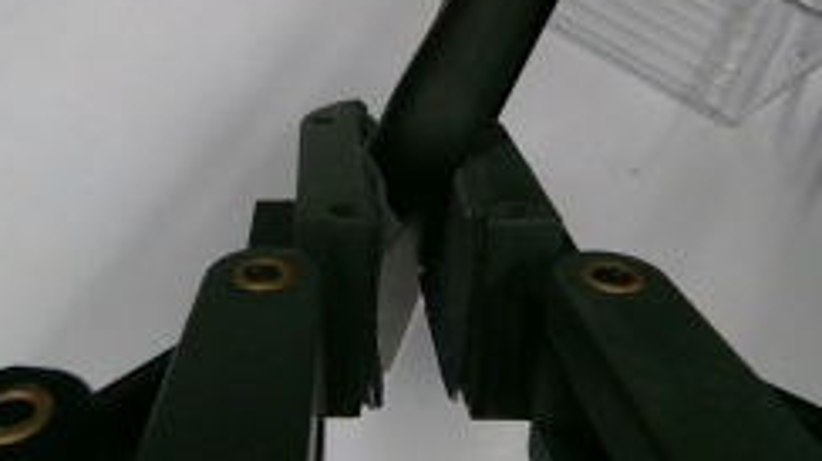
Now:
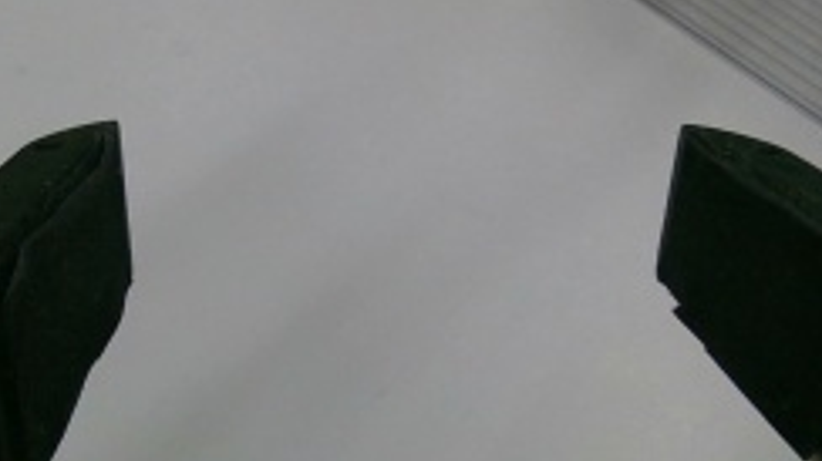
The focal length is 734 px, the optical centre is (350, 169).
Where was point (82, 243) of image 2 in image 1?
on the gripper
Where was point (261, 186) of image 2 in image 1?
[30, 278]
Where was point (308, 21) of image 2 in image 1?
[63, 68]
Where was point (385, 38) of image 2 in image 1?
[152, 71]
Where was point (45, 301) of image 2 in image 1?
on the gripper
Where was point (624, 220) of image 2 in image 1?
hidden
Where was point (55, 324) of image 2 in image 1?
on the gripper
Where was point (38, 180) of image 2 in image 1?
on the gripper
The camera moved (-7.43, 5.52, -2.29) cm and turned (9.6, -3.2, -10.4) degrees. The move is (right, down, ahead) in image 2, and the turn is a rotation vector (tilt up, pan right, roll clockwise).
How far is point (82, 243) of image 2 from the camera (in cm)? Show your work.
Match in image 1: it moves with the camera, so can't triangulate
Depth ≈ 8.5 cm
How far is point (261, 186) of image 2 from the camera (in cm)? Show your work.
Match in image 1: (30, 278)
Lens distortion: small
With the camera's turn undone = (30, 278) rotated by (-9.6, 3.2, 10.4) degrees = (42, 346)
Parallax in x = 42 - 261 = -219 px
Pixels from centre = 42 - 350 = -308 px
Depth = (focal length * move right - pixels from centre * move ahead) / parallax = (734 * (-7.43) - (-308) * (-2.29)) / (-219) = (-5453.62 - 705.32) / (-219) = -6158.94 / (-219) = 28.1 cm
